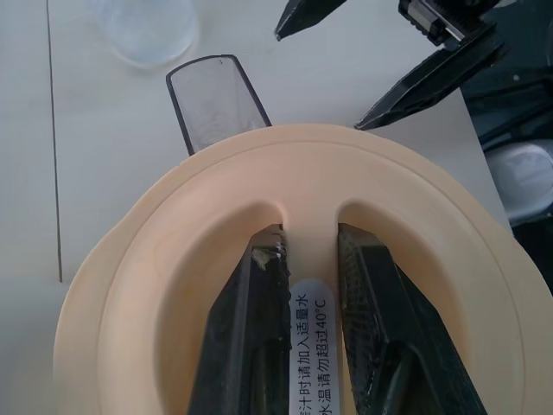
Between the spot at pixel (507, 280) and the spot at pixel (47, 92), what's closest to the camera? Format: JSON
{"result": "spot at pixel (507, 280)"}

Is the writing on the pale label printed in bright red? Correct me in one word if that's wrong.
Black

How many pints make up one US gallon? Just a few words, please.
Eight US pints

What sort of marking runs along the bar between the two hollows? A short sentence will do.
There is a pale label with lines of Chinese characters and a temperature of 40°C.

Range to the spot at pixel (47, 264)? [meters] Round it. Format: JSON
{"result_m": 0.27}

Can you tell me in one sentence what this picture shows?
Dark gripper fingers straddle the central bar of a round, cream-coloured lid-like object on a pale surface, with another dark gripper and some clear items near the top.

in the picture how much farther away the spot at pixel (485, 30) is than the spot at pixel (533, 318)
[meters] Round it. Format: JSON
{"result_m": 0.07}

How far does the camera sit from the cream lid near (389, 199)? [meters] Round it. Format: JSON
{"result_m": 0.10}

